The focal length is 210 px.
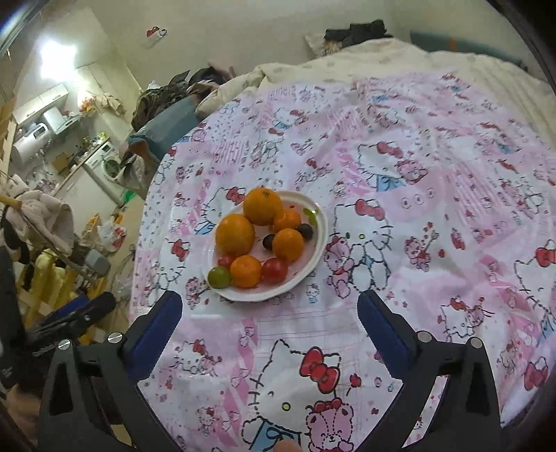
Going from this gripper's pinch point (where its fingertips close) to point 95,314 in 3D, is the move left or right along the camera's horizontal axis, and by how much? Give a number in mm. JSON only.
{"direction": "left", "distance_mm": 149}

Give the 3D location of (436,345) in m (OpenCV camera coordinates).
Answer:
(0.062, 0.042, 0.052)

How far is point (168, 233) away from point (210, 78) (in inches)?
44.15

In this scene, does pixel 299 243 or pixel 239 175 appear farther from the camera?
pixel 239 175

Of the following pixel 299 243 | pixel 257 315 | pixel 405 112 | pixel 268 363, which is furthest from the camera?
pixel 405 112

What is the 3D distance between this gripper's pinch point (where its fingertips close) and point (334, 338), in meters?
0.124

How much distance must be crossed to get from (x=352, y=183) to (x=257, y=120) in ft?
1.264

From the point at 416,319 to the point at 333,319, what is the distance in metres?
0.093

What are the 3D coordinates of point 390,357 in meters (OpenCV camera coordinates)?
(0.049, 0.051, 0.065)

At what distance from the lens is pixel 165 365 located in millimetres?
233

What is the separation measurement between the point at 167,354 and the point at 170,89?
102.6 cm

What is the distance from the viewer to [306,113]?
54.6 centimetres

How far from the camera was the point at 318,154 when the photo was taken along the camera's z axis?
0.400 meters

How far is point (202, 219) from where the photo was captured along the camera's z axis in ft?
1.365

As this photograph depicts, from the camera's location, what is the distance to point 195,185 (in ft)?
1.607

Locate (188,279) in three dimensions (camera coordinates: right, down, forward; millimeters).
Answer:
(-131, 77, 328)

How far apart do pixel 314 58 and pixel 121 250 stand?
220.2cm

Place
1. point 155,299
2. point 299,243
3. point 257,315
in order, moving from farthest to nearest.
point 155,299 → point 299,243 → point 257,315

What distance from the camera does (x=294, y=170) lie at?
410mm

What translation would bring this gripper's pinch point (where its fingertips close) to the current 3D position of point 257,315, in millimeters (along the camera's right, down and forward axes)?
(-16, 68, 125)

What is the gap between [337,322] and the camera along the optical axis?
0.211 m

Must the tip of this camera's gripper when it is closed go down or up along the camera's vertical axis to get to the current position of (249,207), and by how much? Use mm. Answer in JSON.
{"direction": "up", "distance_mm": 73}

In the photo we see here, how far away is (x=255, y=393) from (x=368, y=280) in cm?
17.7

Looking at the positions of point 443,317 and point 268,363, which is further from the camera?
point 268,363

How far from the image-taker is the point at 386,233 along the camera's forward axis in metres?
0.245

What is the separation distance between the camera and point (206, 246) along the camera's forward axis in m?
0.347

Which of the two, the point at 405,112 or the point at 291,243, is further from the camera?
the point at 405,112
